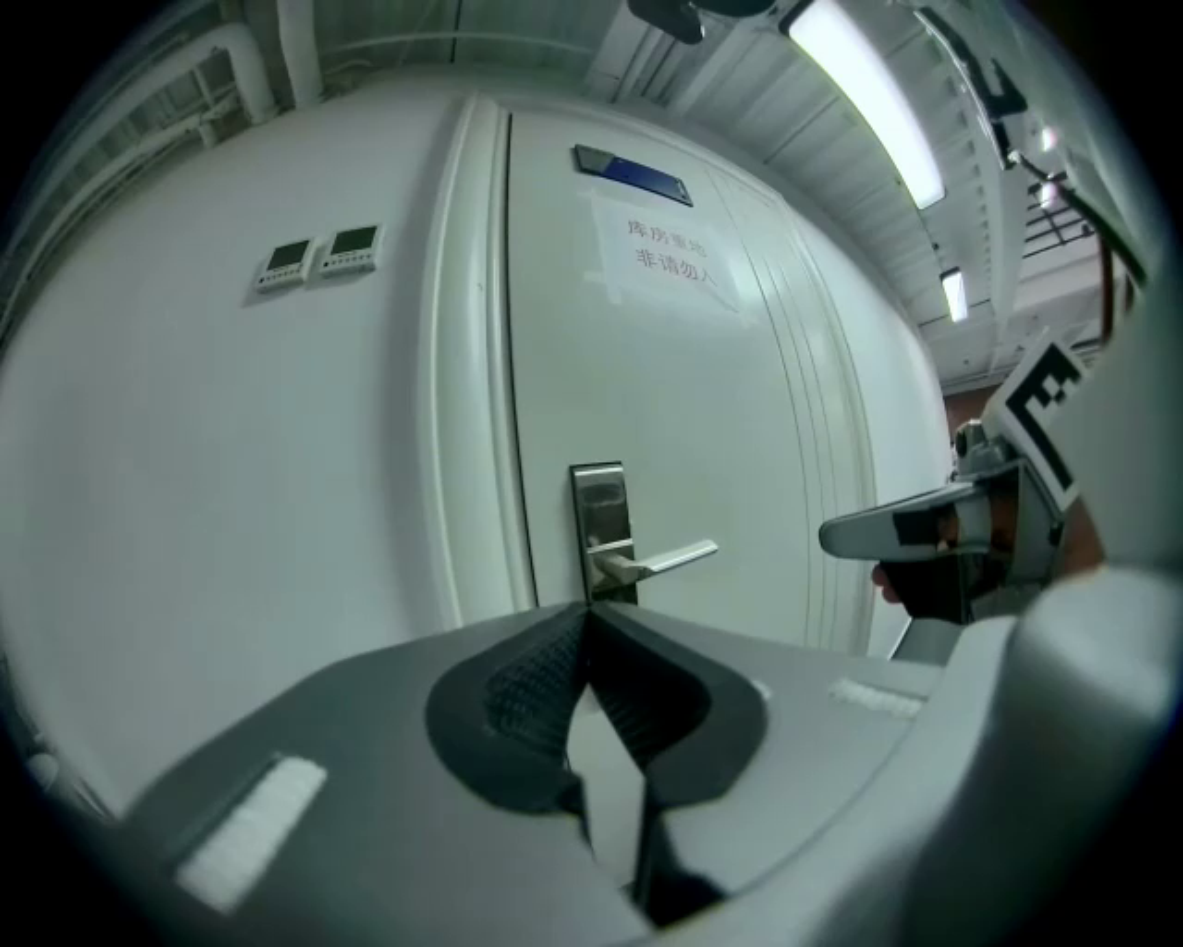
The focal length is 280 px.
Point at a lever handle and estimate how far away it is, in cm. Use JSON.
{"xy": [625, 570], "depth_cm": 29.9}
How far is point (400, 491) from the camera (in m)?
0.261
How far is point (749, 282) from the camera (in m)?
0.485
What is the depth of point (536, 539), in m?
0.304
